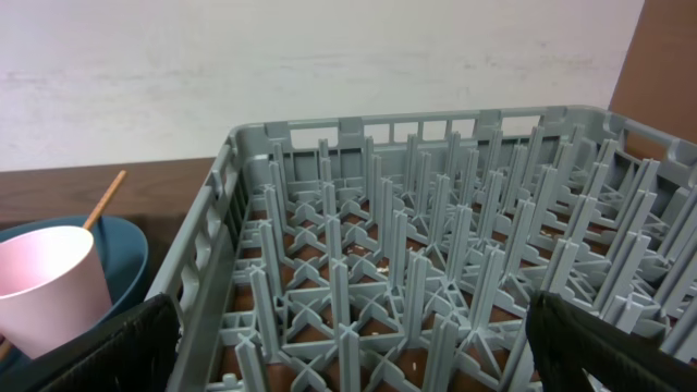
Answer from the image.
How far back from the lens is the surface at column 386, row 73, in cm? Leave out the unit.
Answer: 56.6
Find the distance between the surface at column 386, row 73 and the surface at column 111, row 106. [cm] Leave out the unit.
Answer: 43.5
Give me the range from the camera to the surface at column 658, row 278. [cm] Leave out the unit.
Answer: 31.6
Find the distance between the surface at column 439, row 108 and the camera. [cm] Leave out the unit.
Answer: 60.2
